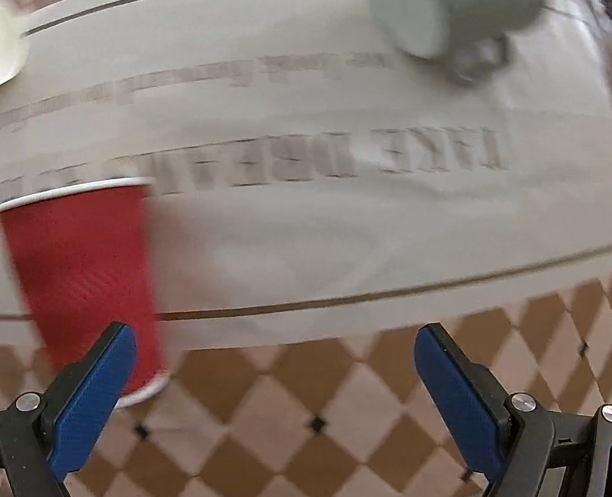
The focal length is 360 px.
1. The surface at (247, 38) — depth? Roughly is fine.
about 0.20 m
2. Guess how far the surface at (176, 188) is from the lens. Roughly is fine.
about 0.21 m
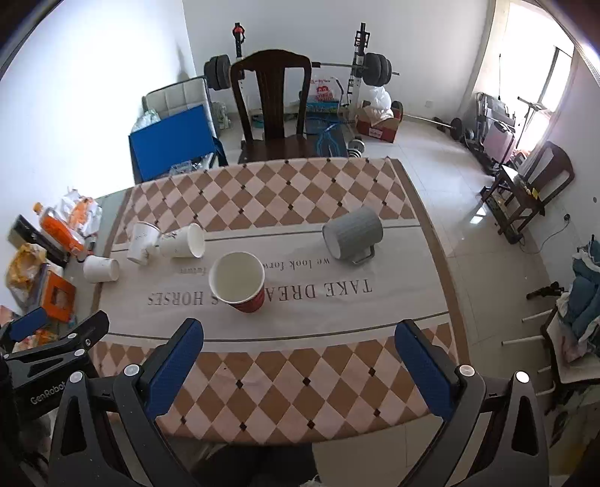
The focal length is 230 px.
3. The surface at (330, 358) — depth? Roughly is fine.
about 0.39 m
4. Guess how far the surface at (421, 85) is from the lens. Roughly is fine.
about 1.78 m
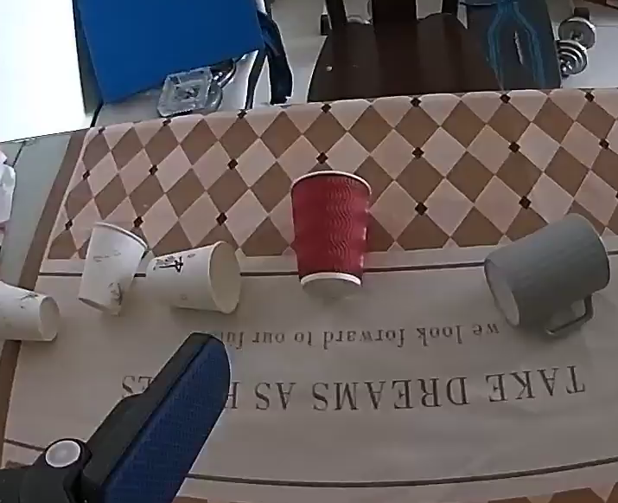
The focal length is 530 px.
5. The surface at (150, 73) — depth? Roughly is fine.
about 1.25 m
6. Guess how far the surface at (575, 490) is from the lens. Roughly is fine.
about 0.42 m
